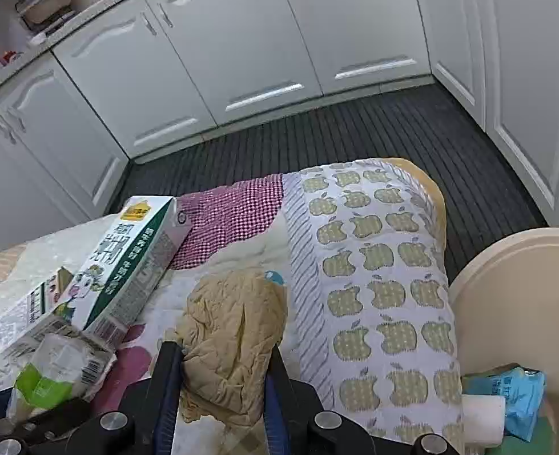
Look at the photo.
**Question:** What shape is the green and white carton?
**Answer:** It is a long rectangular box.

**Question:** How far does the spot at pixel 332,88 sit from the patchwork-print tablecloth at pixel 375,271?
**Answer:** 127.4cm

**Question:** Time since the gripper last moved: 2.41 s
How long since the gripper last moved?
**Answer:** 2.41 s

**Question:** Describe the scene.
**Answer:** A black gripper is at a crumpled tan item over a table covered with a patchwork-print cloth. Cartons and a crinkled wrapper lie on the left, and part of a pale, rounded container shows on the right. White cabinets and a dark ribbed floor are in the background.

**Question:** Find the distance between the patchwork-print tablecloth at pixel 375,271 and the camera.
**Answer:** 19.4cm

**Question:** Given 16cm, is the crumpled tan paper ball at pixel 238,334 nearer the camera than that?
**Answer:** Yes

